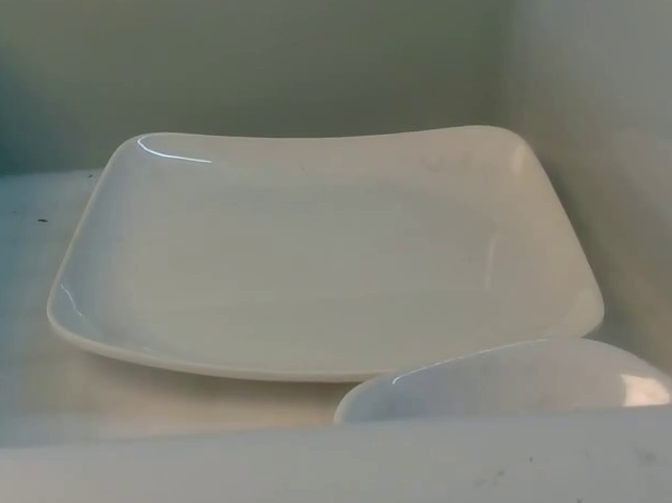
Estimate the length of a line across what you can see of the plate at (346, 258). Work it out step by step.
True size ~ 25.1 cm
Edges: (63, 262), (580, 249)
Apparent size = sqrt((580 - 63)**2 + (262 - 249)**2) = 517 px
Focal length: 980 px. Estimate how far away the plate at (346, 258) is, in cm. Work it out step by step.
Depth = focal length * true size / apparent size = 980 * 25.1 / 517 = 47.6 cm
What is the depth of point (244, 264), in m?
0.495
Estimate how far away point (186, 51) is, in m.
0.571
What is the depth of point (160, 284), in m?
0.484
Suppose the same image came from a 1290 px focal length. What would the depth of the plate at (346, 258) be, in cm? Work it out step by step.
Depth = focal length * true size / apparent size = 1290 * 25.1 / 517 = 62.6 cm
